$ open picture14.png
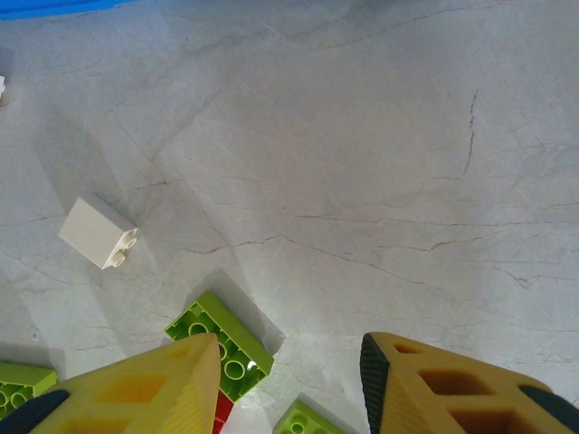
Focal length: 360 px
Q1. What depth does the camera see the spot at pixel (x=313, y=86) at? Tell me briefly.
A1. About 20.6 cm.

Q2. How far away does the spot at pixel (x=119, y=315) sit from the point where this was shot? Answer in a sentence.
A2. It's about 25.0 cm away.

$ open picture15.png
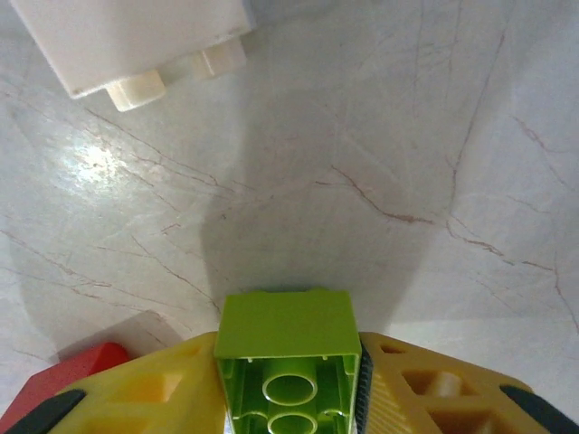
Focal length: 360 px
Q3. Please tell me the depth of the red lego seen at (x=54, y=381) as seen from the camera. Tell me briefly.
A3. 9.9 cm, roughly.

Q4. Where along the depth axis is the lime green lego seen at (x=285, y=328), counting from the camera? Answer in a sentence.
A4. I'd say 8.3 cm.

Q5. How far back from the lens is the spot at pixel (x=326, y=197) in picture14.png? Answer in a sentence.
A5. The depth is 21.5 cm.

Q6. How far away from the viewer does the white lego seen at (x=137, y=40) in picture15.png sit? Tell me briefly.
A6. 5.3 cm, roughly.

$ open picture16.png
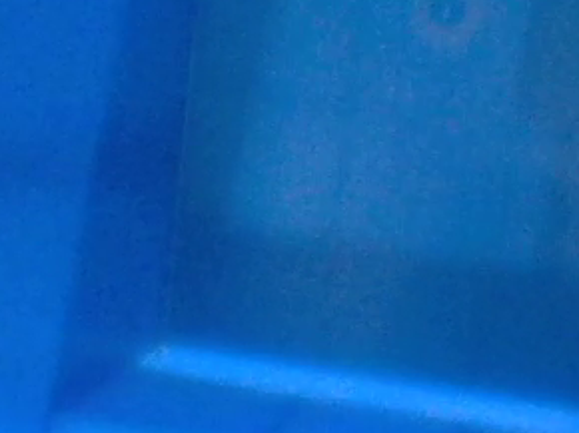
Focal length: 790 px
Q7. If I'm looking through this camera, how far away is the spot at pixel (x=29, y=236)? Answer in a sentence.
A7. I'd estimate 14.9 cm.

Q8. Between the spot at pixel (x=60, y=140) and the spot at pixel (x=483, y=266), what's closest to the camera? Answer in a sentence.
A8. I'd say the spot at pixel (x=60, y=140).

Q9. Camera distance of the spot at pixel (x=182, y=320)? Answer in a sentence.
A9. It's about 20.6 cm away.

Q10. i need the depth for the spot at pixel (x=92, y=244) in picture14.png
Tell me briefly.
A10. 22.7 cm, roughly.

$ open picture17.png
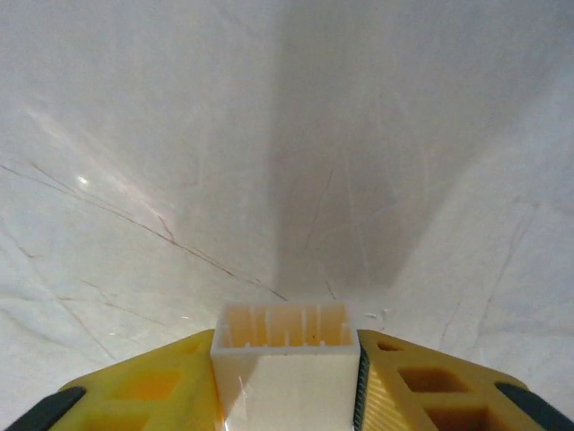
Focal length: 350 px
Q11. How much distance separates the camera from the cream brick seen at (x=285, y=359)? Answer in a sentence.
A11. The cream brick seen at (x=285, y=359) sits about 7.6 cm away.

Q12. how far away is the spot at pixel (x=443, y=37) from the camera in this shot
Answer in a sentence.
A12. It's 7.1 cm away.

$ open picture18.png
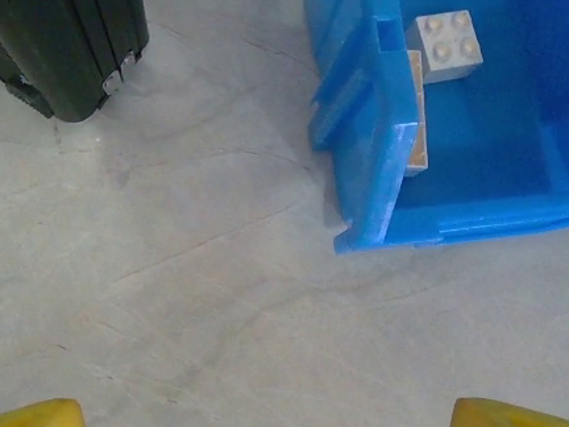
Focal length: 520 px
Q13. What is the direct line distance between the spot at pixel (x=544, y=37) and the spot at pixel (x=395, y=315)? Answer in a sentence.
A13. They're about 17.7 cm apart.

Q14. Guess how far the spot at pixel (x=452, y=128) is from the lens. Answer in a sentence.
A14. The camera is 29.8 cm from the spot at pixel (x=452, y=128).

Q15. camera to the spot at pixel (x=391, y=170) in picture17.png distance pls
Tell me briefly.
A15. About 8.3 cm from the camera.

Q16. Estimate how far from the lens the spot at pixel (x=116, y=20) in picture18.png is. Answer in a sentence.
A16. That's 21.3 cm.

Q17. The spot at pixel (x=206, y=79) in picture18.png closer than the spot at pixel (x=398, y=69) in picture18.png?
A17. no

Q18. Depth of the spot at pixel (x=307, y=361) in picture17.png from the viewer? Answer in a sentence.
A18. That's 7.7 cm.

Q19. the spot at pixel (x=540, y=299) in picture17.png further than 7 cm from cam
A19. yes

